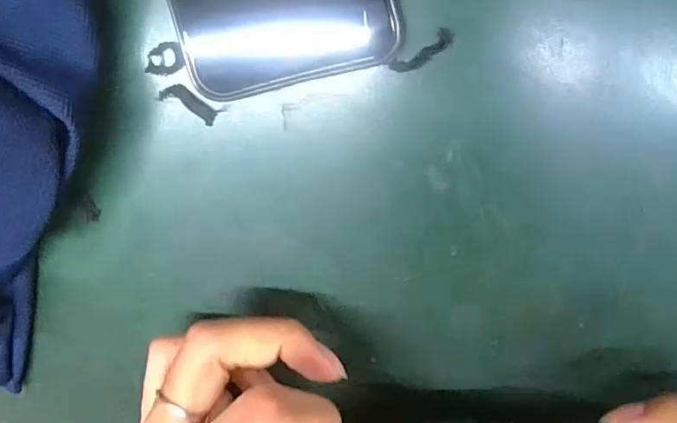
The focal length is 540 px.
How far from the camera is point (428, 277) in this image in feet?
0.646

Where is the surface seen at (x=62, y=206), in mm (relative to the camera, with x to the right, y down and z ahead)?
(-117, -5, 206)

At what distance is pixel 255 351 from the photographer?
0.568 feet

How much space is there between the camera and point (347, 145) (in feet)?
0.614

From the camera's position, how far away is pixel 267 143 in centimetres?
18.9

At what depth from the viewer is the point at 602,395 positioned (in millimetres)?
206

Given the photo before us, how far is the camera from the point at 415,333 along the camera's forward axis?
206 mm

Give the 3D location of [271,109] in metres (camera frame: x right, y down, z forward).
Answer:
(-0.023, -0.036, 0.186)

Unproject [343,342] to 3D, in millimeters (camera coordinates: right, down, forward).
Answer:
(3, 53, 213)

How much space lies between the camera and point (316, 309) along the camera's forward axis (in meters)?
0.210

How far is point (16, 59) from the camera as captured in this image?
0.477ft

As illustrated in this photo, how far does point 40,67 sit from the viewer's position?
0.492 ft
